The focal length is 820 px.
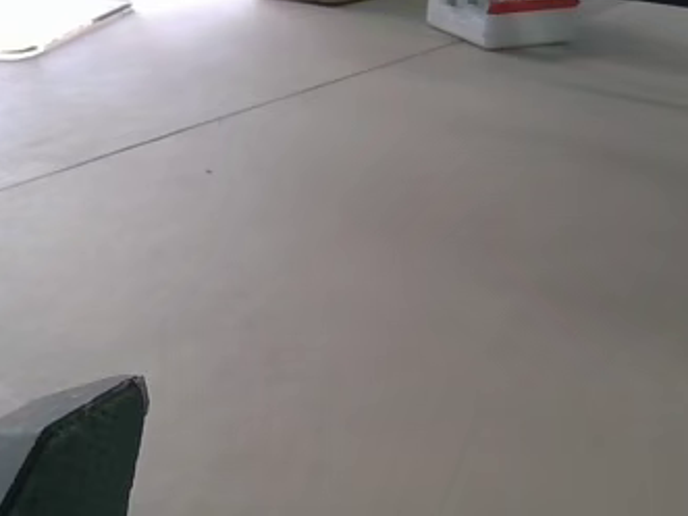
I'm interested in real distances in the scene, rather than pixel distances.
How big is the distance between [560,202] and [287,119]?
0.130 meters

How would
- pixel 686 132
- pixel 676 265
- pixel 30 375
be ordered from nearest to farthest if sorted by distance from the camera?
pixel 30 375, pixel 676 265, pixel 686 132

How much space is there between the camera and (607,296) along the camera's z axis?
8.45 inches

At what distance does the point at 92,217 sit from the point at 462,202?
0.384 feet

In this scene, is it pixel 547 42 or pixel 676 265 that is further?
pixel 547 42

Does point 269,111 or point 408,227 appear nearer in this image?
point 408,227

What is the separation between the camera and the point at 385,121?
0.349 m

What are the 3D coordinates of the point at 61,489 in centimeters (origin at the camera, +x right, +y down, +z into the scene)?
(-2.6, 2.1, 7.4)

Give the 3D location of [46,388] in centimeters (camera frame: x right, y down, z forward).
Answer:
(-6.4, 2.8, 17.6)

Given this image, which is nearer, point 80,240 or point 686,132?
point 80,240

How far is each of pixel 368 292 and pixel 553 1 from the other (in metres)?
0.304

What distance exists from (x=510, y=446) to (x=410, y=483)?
0.076 ft

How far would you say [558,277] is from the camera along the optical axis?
224 millimetres

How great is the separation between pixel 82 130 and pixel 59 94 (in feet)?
0.185

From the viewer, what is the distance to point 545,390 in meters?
0.177

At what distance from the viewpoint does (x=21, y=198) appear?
271 mm

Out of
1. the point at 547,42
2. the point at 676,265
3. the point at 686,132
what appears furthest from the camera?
the point at 547,42

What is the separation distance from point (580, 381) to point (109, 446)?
120 millimetres

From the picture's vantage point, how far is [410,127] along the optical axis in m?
0.341

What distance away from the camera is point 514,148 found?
31.9cm

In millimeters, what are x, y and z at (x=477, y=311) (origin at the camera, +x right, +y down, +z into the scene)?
(34, 14, 207)

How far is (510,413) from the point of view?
0.169 meters

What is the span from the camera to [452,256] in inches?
9.27
